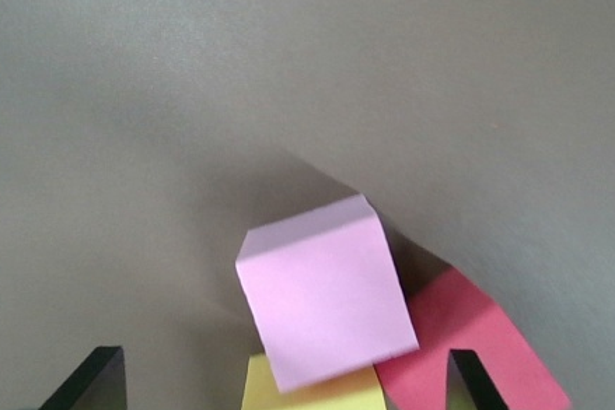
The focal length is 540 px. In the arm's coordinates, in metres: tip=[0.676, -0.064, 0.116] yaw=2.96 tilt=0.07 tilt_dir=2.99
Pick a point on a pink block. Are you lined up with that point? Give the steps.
Pink block: at (320, 283)
Spot straight below the gripper: (285, 311)
Error right in the picture ≈ 0.015 m
Error up in the picture ≈ 0.012 m
Picture right, in the arm's axes = (cos(yaw), sin(yaw)) = (cos(2.96), sin(2.96)) = (-0.984, 0.181)
Picture up, in the arm's axes = (-sin(yaw), cos(yaw)) = (-0.181, -0.984)
Move = error right × picture right + error up × picture up = 0.015 × (-0.984, 0.181) + 0.012 × (-0.181, -0.984) = (-0.017, -0.009) m
New position = tip + move = (0.676, -0.064) + (-0.017, -0.009) = (0.659, -0.073) m
Length of the move = √((-0.017)² + (-0.009)²) = 0.019 m
Lined up (within 0.02 m)? 0.019 < 0.02, so yes
